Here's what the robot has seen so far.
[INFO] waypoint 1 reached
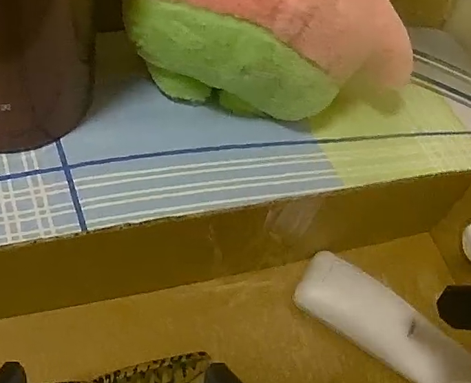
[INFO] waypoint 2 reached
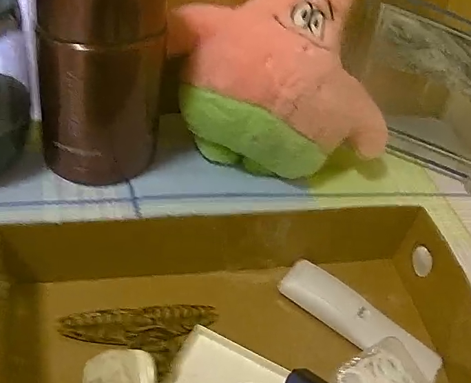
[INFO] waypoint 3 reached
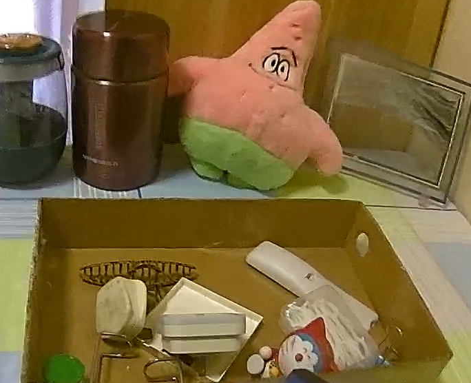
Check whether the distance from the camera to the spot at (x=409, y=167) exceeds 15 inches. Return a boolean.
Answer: True
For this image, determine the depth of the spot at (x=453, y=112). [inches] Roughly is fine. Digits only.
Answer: 27
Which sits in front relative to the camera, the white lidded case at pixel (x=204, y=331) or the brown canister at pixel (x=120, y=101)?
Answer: white lidded case
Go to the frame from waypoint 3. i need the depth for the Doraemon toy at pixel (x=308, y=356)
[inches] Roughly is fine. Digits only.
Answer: 14
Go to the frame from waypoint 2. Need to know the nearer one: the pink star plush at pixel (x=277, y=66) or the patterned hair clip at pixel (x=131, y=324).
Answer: patterned hair clip
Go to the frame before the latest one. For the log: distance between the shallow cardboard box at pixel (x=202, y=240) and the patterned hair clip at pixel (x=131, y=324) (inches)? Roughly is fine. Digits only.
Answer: 3
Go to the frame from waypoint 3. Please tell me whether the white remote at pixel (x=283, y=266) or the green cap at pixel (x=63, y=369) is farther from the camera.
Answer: white remote
